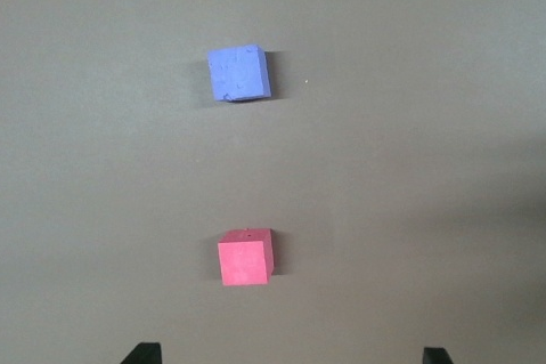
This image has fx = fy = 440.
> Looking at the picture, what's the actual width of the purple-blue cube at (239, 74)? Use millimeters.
69 millimeters
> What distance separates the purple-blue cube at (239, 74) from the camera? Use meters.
0.528 meters
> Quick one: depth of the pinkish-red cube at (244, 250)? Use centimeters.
57.3 centimeters
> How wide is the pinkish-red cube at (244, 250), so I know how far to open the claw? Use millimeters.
69 millimeters
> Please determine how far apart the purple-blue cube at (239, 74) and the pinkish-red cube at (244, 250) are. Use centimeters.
21.9 centimeters
